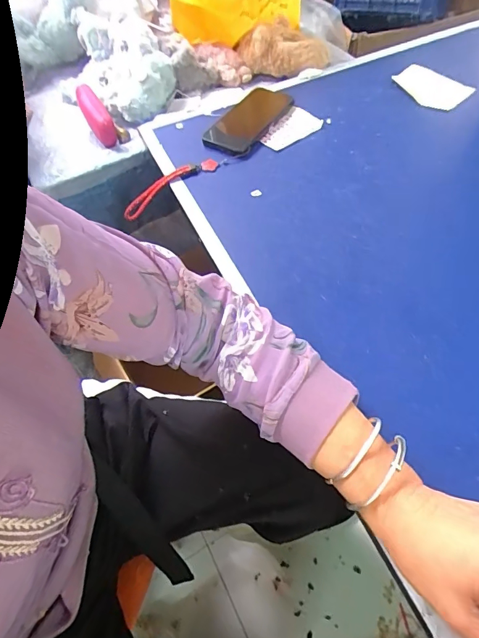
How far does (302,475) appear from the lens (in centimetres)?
42.0

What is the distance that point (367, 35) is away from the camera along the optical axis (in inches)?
48.57

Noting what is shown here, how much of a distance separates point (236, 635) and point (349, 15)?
1.650m

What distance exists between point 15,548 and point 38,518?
22 millimetres

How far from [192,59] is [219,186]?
11.66 inches

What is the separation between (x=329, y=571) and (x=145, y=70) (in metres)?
0.953

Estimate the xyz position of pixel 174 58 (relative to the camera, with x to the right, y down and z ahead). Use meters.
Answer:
(-0.110, -0.442, 0.688)

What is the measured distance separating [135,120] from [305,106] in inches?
11.12

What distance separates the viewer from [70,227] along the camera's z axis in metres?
0.272

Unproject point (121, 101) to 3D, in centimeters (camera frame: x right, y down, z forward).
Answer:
(-19.5, -36.0, 67.1)

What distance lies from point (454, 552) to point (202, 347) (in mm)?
235

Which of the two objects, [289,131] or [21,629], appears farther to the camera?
[289,131]

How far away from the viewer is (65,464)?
1.037 ft

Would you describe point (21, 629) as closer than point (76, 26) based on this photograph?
Yes

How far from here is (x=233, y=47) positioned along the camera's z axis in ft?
2.404

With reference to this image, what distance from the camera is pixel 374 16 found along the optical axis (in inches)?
48.32

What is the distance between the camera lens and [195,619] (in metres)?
0.741

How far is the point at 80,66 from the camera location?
77.2 centimetres

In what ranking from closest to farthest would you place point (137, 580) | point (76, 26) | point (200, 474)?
point (200, 474), point (137, 580), point (76, 26)

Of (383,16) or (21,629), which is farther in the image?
(383,16)

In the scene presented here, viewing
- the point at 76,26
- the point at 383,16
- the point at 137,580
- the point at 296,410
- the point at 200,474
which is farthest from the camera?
the point at 383,16

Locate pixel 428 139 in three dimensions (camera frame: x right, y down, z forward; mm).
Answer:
(285, -271, 613)

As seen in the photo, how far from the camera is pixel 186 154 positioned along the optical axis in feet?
1.996
